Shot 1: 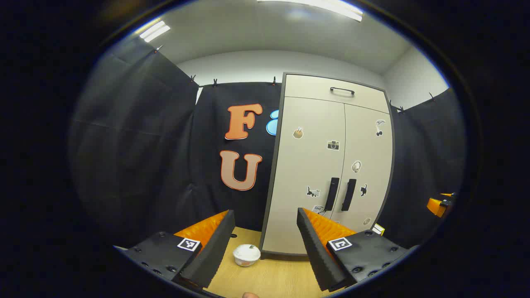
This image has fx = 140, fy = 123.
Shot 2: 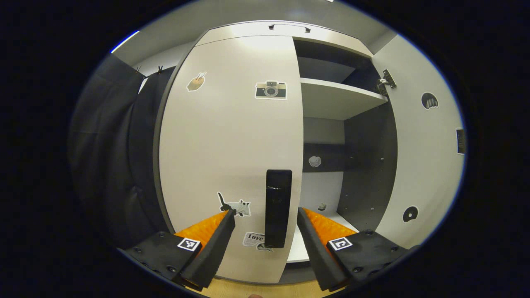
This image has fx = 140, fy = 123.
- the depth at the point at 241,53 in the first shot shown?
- 168.6 cm
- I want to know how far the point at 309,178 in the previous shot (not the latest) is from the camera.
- 47.2 cm
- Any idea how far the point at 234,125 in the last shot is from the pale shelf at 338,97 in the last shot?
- 25.7 cm
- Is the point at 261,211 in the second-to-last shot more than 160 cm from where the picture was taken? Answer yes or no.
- no
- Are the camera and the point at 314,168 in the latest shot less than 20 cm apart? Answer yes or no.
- no
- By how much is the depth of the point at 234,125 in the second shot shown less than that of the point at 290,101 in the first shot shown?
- 32.7 cm
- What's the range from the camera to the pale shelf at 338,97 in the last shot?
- 26.2 cm
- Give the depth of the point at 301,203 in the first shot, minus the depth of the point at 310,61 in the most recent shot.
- 15.9 cm
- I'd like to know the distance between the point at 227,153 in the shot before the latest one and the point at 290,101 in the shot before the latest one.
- 71.0 cm
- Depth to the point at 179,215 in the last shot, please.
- 20.2 cm
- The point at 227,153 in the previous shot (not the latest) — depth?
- 104.2 cm
